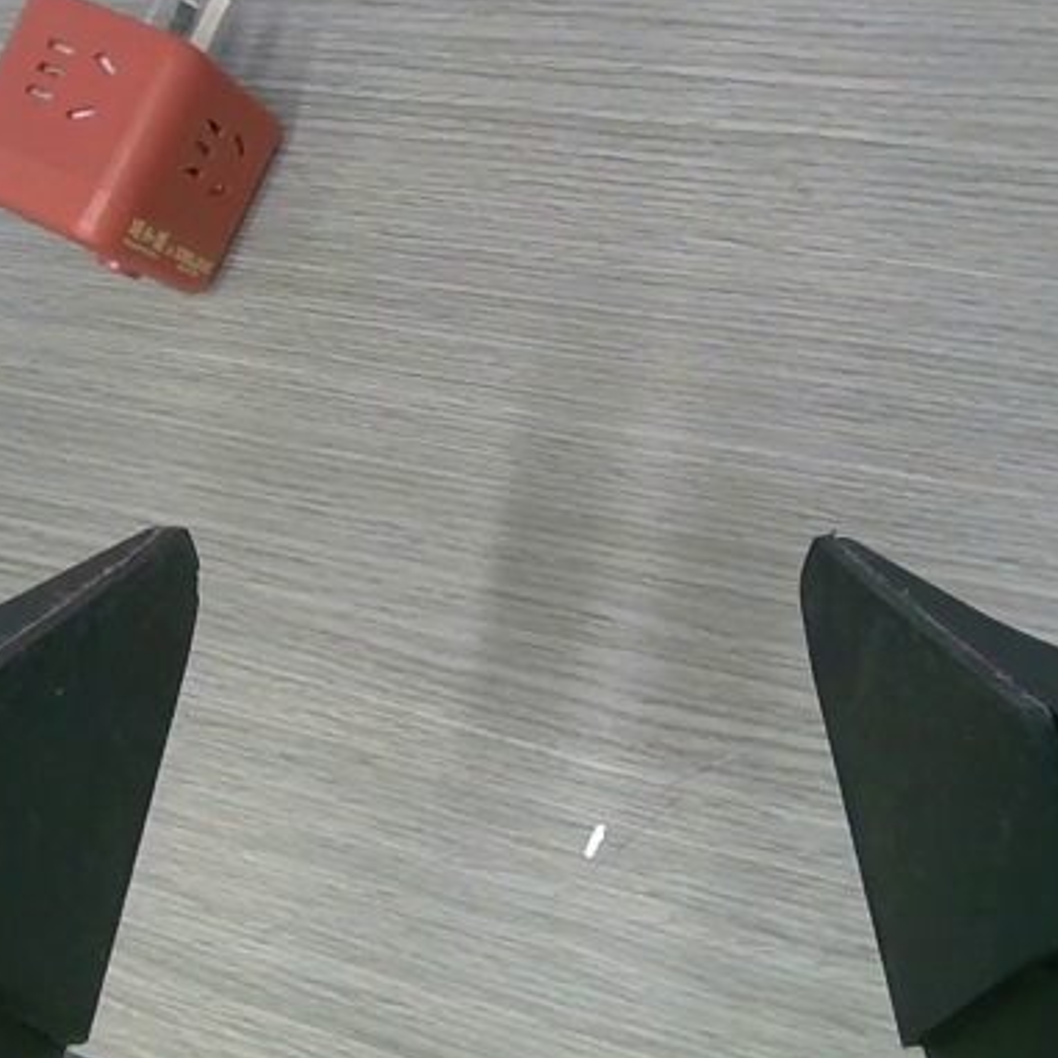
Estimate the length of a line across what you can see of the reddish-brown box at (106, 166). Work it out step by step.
Actual span ~ 5.6 cm
Endpoints: (71, 238), (172, 35)
Span in the image = sqrt((172 - 71)**2 + (238 - 35)**2) = 227 px
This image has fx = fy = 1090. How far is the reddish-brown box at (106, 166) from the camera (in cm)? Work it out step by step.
Depth = focal length * actual span / span in the image = 1090 * 5.6 / 227 = 26.9 cm
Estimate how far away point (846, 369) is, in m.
0.27
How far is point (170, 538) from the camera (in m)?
0.14
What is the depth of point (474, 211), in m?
0.30
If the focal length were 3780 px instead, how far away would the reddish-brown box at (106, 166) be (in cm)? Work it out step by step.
Depth = focal length * actual span / span in the image = 3780 * 5.6 / 227 = 93.3 cm
